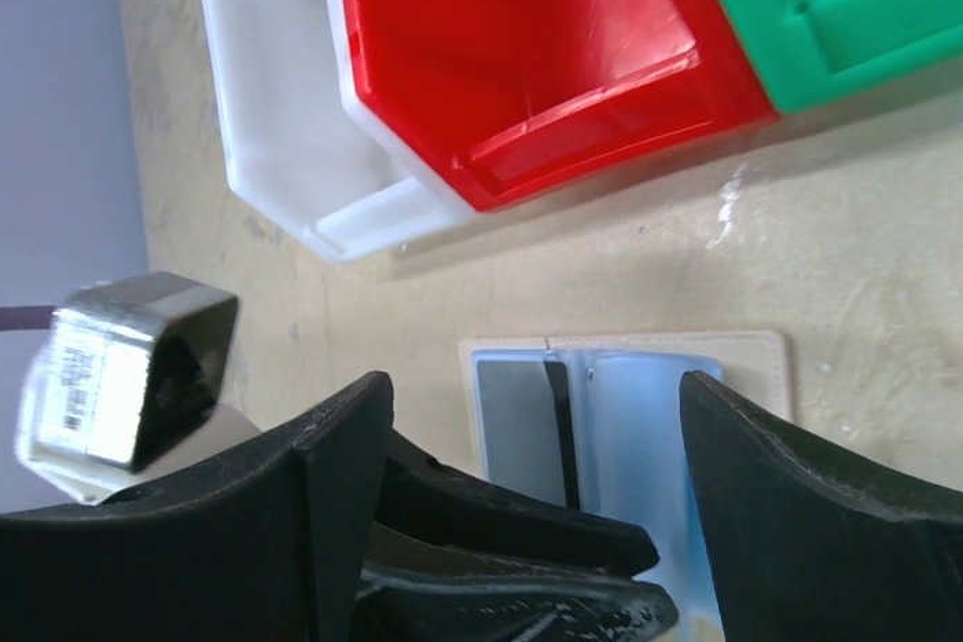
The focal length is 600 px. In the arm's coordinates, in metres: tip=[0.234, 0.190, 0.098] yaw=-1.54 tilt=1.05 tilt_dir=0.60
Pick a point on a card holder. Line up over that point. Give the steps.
Card holder: pixel (649, 422)
Going straight down, the gripper lands at: (702, 350)
Offset right in the picture: about -0.020 m
Offset up in the picture: about -0.029 m
Picture right, in the arm's axes = (cos(yaw), sin(yaw)) = (cos(-1.54), sin(-1.54)) = (0.031, -1.000)
Picture up, in the arm's axes = (-sin(yaw), cos(yaw)) = (1.000, 0.031)
Move = offset right * picture right + offset up * picture up = -0.020 * (0.031, -1.000) + (-0.029) * (1.000, 0.031) = (-0.030, 0.019) m
New position = tip + move = (0.234, 0.190) + (-0.030, 0.019) = (0.204, 0.209) m
Length of the move = sqrt((-0.030)^2 + 0.019^2) = 0.036 m
Already lined up (within 0.02 m)? 0.036 >= 0.02, so no
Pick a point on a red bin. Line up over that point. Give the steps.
Red bin: pixel (525, 79)
Going straight down, the gripper lands at: (702, 350)
Offset right in the picture: about -0.075 m
Offset up in the picture: about 0.106 m
Picture right, in the arm's axes = (cos(yaw), sin(yaw)) = (cos(-1.54), sin(-1.54)) = (0.031, -1.000)
Picture up, in the arm's axes = (-sin(yaw), cos(yaw)) = (1.000, 0.031)
Move = offset right * picture right + offset up * picture up = -0.075 * (0.031, -1.000) + 0.106 * (1.000, 0.031) = (0.104, 0.078) m
New position = tip + move = (0.234, 0.190) + (0.104, 0.078) = (0.338, 0.268) m
Length of the move = sqrt(0.104^2 + 0.078^2) = 0.130 m
Already lined up (within 0.02 m)? 0.130 >= 0.02, so no
